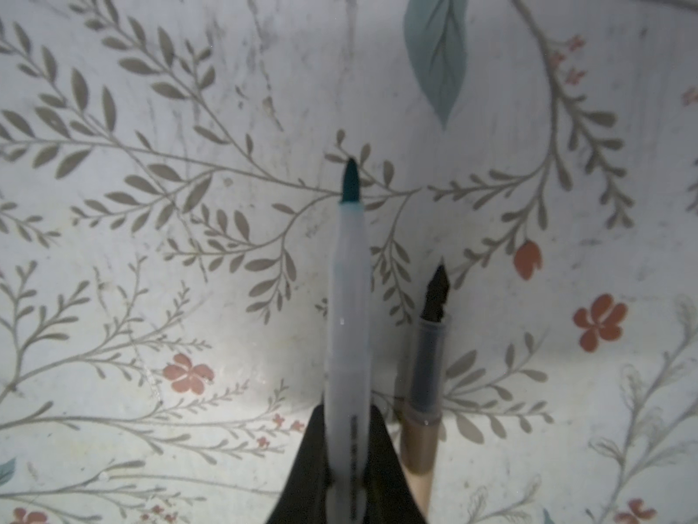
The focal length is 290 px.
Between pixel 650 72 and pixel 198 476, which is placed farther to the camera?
pixel 198 476

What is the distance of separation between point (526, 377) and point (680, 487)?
76mm

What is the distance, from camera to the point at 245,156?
0.252 ft

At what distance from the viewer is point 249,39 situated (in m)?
0.070

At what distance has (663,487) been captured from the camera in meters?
0.107

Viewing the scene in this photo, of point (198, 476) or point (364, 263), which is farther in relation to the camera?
point (198, 476)

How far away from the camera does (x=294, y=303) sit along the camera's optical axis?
0.088 meters

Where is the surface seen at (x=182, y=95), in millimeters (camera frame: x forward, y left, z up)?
(72, 42, 39)

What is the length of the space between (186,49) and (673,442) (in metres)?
0.187

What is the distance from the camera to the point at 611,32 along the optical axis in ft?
0.228

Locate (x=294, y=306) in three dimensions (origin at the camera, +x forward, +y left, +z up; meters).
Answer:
(0.088, 0.017, -0.012)

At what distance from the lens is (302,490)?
0.060 meters

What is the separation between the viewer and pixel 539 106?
0.074 metres

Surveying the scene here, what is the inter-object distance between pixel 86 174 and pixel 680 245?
16.5 centimetres

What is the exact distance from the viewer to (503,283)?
0.283 ft
